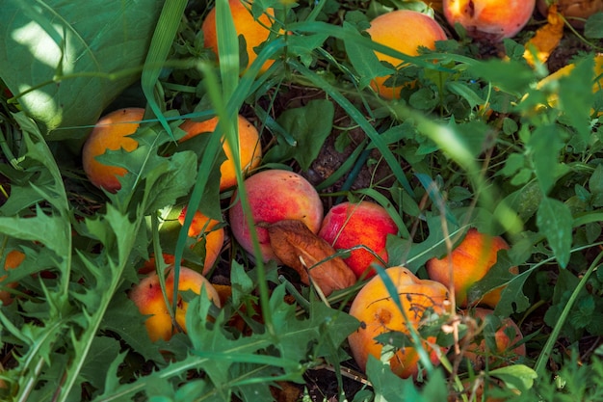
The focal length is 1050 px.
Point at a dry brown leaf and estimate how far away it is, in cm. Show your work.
Pixel: (309, 255)
Edges: (267, 225), (348, 286)
Span in pixels = sqrt((348 - 267)^2 + (286 - 225)^2) = 101 px
True span ≈ 6.9 cm
Depth = focal length * true span / span in pixels = 1050 * 6.9 / 101 = 71.7 cm
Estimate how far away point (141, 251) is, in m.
0.654
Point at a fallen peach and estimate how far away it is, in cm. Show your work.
Pixel: (394, 318)
Edges: (362, 369), (421, 280)
Span in pixels = sqrt((421 - 362)^2 + (369 - 280)^2) = 107 px
True span ≈ 6.9 cm
Depth = focal length * true span / span in pixels = 1050 * 6.9 / 107 = 67.7 cm
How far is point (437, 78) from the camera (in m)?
0.727
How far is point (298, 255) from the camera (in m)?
0.718
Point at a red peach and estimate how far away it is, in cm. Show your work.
Pixel: (275, 206)
Edges: (232, 229), (313, 187)
Span in pixels = sqrt((313 - 232)^2 + (229 - 187)^2) = 91 px
True span ≈ 6.4 cm
Depth = focal length * true span / span in pixels = 1050 * 6.4 / 91 = 73.8 cm
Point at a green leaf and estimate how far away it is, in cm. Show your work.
Pixel: (304, 132)
Edges: (281, 161), (327, 100)
Span in pixels = sqrt((327 - 281)^2 + (161 - 100)^2) = 76 px
True span ≈ 5.6 cm
Depth = focal length * true span / span in pixels = 1050 * 5.6 / 76 = 77.4 cm
